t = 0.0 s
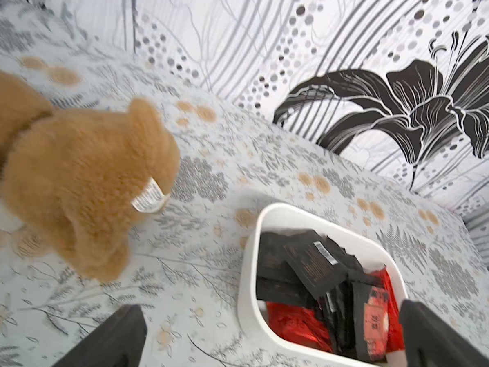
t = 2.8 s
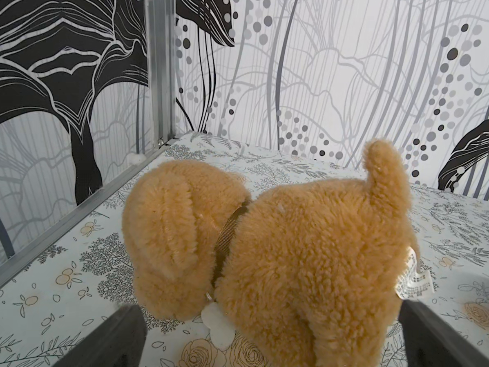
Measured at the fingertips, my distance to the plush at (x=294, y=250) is 7.9cm.
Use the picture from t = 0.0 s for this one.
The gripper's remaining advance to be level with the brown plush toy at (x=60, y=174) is 13.1cm.
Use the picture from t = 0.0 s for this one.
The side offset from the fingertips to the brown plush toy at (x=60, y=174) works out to 16.7cm left.
